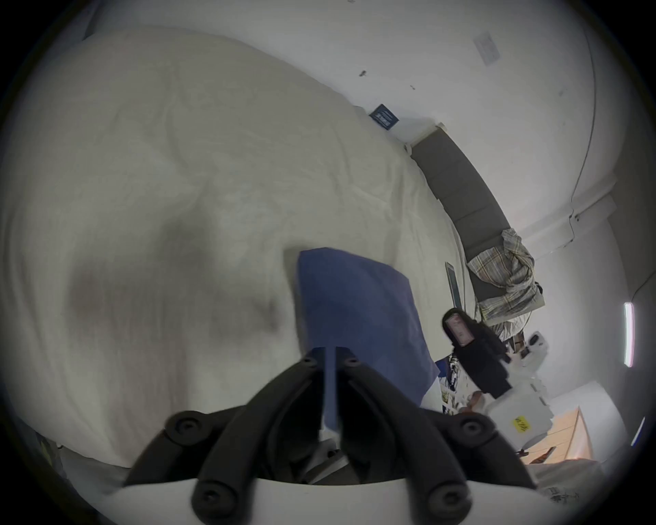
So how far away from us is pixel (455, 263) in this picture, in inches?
26.0 in.
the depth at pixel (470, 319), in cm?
18.8 cm.
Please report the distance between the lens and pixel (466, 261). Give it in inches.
29.1 in.
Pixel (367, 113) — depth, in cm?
92.4 cm.
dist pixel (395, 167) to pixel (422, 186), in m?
0.247 m.
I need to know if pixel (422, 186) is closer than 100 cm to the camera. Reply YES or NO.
YES.
